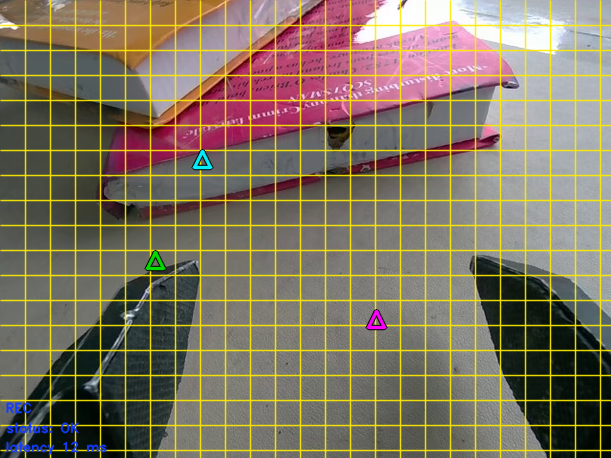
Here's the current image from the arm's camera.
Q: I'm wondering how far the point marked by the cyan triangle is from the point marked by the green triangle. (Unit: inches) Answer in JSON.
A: {"result_in": 1.6}
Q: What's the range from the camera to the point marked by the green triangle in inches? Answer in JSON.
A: {"result_in": 5.5}
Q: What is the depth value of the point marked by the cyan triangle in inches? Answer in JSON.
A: {"result_in": 5.5}
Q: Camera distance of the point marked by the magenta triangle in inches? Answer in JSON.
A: {"result_in": 4.6}
